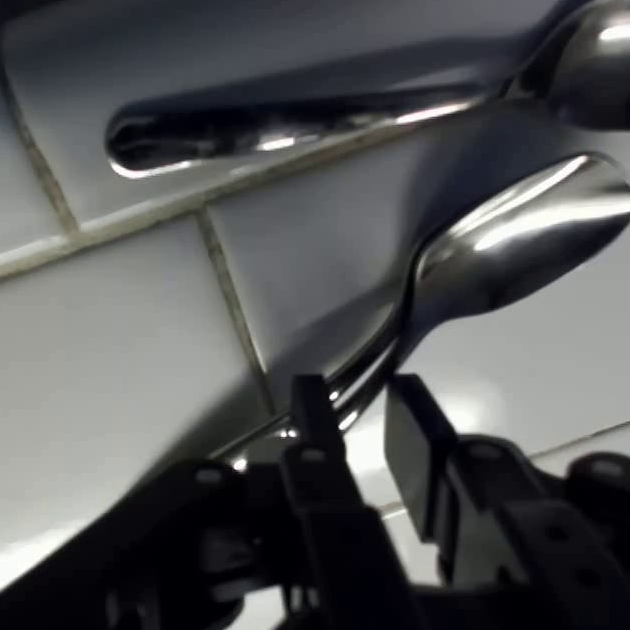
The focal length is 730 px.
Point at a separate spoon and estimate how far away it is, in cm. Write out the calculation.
Location: (533, 232)
Opposite edges: (354, 355), (620, 170)
Size in the image = √((620 - 354)² + (355 - 170)²) = 324 px
Physical size ≈ 7.2 cm
Depth = focal length × physical size / size in the image = 730 × 7.2 / 324 = 16.2 cm
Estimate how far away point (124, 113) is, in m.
0.14
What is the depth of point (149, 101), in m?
0.14
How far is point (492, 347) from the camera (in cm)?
19.0
